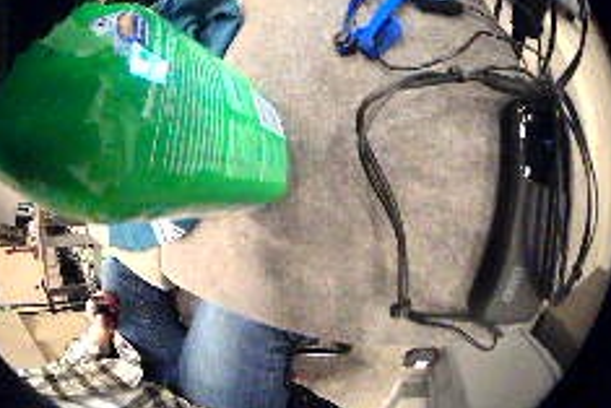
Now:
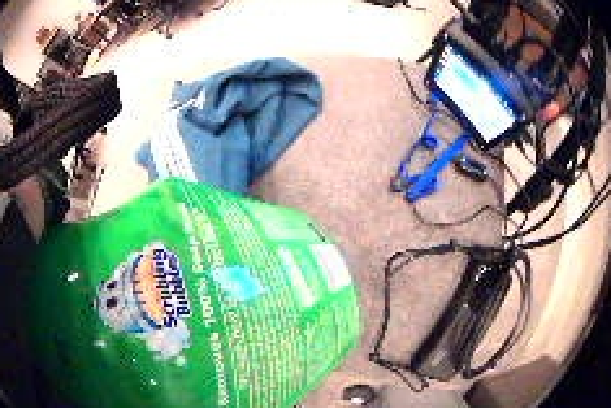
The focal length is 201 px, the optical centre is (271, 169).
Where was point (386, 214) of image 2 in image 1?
[346, 83]
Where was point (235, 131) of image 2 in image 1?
hidden
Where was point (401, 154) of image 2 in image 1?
[341, 16]
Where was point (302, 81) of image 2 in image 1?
[218, 4]
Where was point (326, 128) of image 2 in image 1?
[252, 33]
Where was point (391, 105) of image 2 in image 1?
out of view
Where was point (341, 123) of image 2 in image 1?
[267, 22]
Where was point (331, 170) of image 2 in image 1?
[266, 66]
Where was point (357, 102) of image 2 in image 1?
out of view
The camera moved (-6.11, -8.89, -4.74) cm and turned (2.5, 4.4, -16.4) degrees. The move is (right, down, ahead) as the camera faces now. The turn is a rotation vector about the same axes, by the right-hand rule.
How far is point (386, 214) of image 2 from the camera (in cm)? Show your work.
Match in image 1: (346, 83)
Lens distortion: too large to triangulate
Depth ≈ 19.2 cm
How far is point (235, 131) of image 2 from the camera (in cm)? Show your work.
Match in image 1: hidden, so can't triangulate
Depth ≈ 22.8 cm
